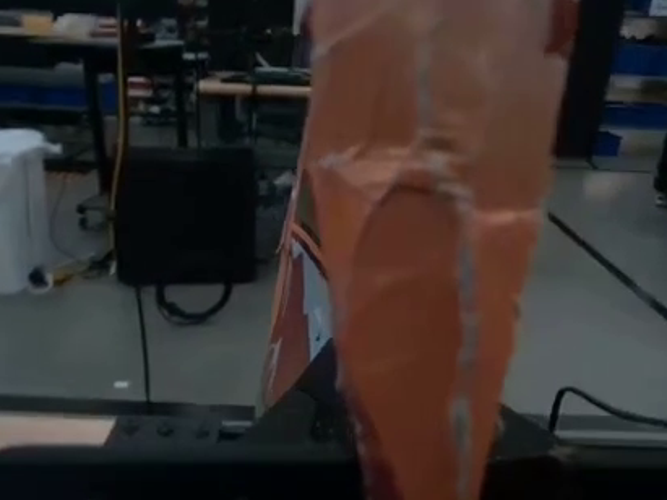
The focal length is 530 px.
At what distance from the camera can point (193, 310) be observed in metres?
2.03

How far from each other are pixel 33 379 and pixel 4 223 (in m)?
0.67

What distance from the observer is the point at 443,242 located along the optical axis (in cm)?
5.7

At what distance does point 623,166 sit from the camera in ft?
14.86

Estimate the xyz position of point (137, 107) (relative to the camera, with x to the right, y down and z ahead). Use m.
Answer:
(-1.235, -0.892, 3.295)

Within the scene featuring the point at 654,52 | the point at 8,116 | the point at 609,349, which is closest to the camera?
the point at 609,349

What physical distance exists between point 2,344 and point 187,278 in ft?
2.28

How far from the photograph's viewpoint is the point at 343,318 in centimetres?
6.0

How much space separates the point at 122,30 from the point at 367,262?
8.497 ft

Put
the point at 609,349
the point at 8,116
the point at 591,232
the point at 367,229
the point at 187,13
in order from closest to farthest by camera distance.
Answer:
the point at 367,229
the point at 609,349
the point at 187,13
the point at 591,232
the point at 8,116

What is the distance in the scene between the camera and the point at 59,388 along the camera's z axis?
1606 millimetres

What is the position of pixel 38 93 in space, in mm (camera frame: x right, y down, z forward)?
(-2042, -1082, 3599)

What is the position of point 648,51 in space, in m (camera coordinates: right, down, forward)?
(2.614, -1.650, 4.386)

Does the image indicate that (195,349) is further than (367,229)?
Yes

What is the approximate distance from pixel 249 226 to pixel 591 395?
139.8 centimetres

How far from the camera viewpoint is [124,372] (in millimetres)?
1693

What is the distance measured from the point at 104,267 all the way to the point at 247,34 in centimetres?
133.8

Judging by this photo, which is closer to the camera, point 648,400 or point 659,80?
point 648,400

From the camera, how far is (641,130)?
463.5 centimetres

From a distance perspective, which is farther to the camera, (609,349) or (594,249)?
(594,249)

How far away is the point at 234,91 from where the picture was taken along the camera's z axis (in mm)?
2272

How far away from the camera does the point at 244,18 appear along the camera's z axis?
266.5 centimetres

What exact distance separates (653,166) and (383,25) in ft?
17.03
